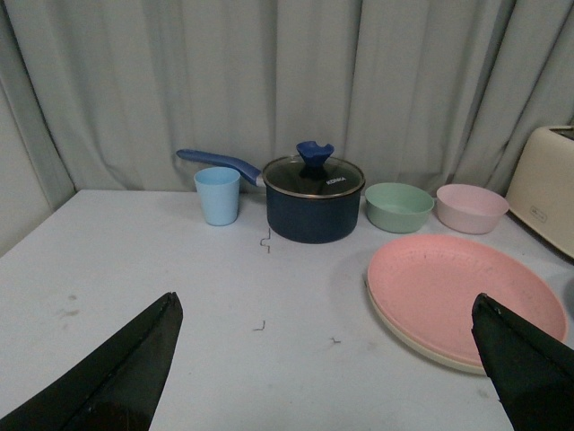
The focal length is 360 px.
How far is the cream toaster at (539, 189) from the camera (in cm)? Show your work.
Physical size ≈ 18.3 cm
Edge pixels: (539, 127), (539, 235)
Size in pixels = 235 − 127 = 108 px
Distance from the camera = focal length × physical size / size in pixels = 360 × 18.3 / 108 = 61.0 cm
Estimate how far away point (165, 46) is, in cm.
55.5
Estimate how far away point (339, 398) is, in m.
0.350
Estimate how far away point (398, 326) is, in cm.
38.3
